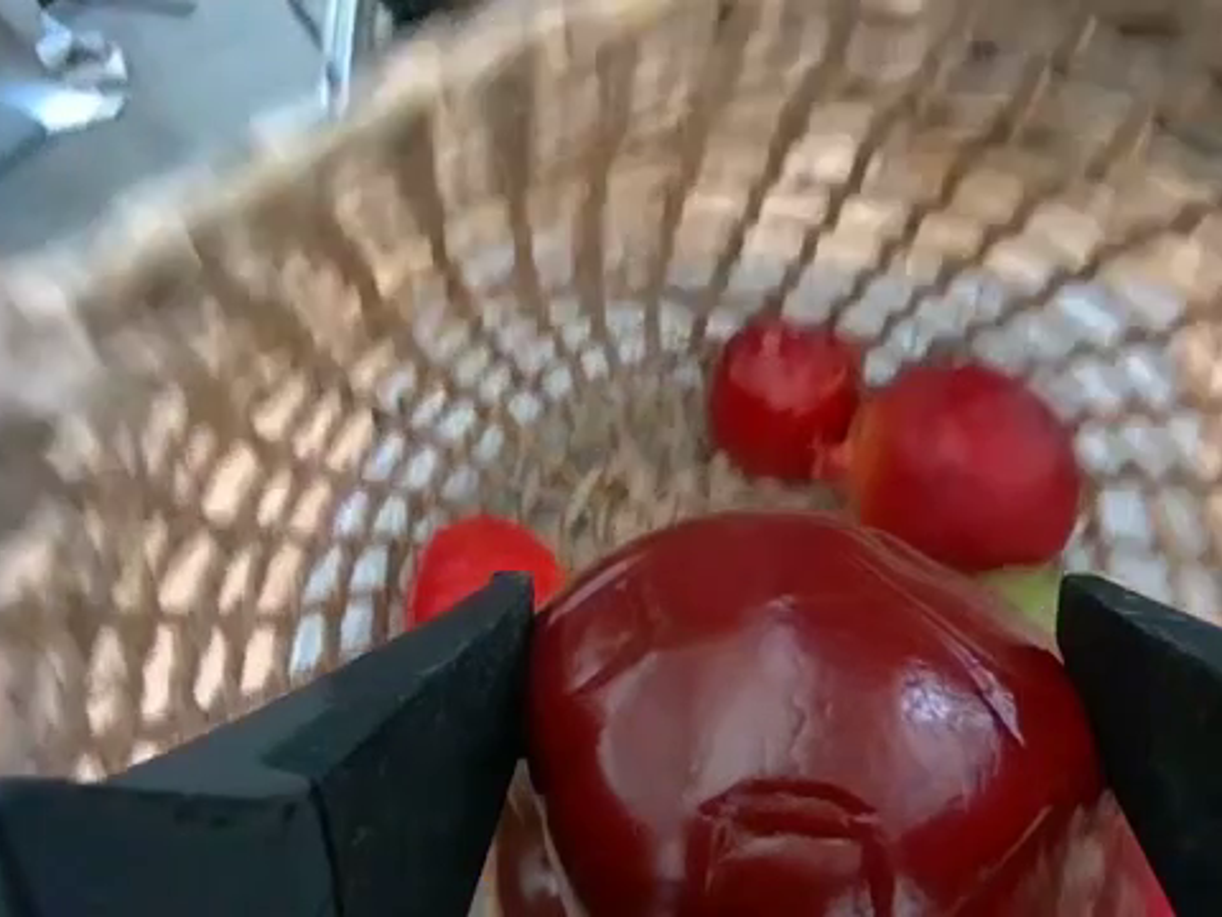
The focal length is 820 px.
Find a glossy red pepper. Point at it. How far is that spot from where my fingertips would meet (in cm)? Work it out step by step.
Where the fingertips would meet: at (812, 604), depth ≈ 10.9 cm
Glossy red pepper: at (815, 750), depth ≈ 7.9 cm
Forward = object depth − fingertip depth = 7.9 − 10.9 = -3.0 cm
Right of the fingertips ≈ -0.3 cm
Down from the fingertips ≈ 0.9 cm
Total distance = √(forward² + right² + down²) = √((-3.0)² + (-0.3)² + 0.9²) = 3.1 cm
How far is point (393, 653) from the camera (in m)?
0.08
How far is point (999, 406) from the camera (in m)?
0.26
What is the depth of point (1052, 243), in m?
0.25
